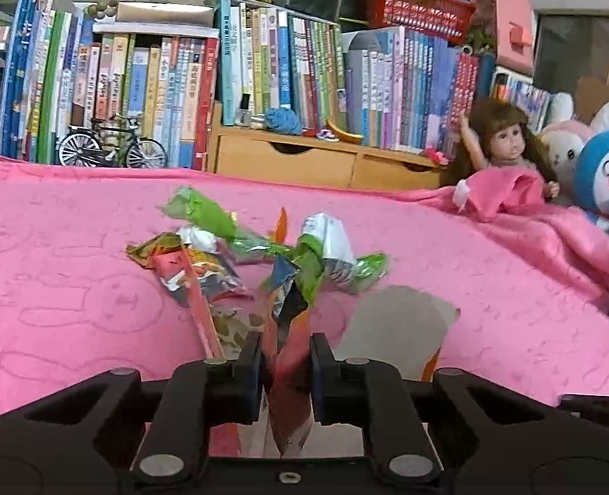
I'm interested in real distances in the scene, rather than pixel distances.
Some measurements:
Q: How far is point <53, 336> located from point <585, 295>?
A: 56 cm.
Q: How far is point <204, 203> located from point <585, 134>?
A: 67 cm.
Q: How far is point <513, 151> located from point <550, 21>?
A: 49 cm.
